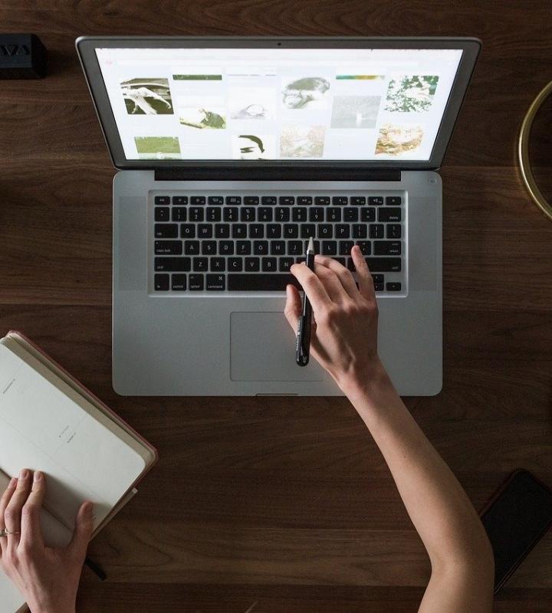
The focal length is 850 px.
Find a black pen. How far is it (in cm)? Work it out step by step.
Location: (304, 316)
Opposite edges: (300, 365), (310, 237)
Span in the image = √((310 − 300)² + (365 − 237)²) = 128 px
True span ≈ 13.1 cm
Distance from the camera = focal length × true span / span in the image = 850 × 13.1 / 128 = 87.0 cm
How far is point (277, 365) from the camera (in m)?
0.919
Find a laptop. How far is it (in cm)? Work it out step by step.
Location: (269, 195)
Opposite edges: (113, 385), (416, 39)
Span in the image = √((416 − 113)² + (385 − 39)²) = 460 px
True span ≈ 49.9 cm
Distance from the camera = focal length × true span / span in the image = 850 × 49.9 / 460 = 92.2 cm
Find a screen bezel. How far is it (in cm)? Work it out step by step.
Location: (277, 42)
Opposite edges: (90, 91), (464, 94)
Span in the image = √((464 − 90)² + (94 − 91)²) = 374 px
True span ≈ 34.9 cm
Distance from the camera = focal length × true span / span in the image = 850 × 34.9 / 374 = 79.3 cm
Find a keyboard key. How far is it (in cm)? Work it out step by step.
Location: (260, 282)
Opposite edges: (228, 283), (297, 282)
Span in the image = √((297 − 228)² + (283 − 282)²) = 69 px
True span ≈ 7.6 cm
Distance from the camera = focal length × true span / span in the image = 850 × 7.6 / 69 = 93.6 cm
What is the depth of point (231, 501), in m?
0.930
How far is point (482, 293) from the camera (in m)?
0.940
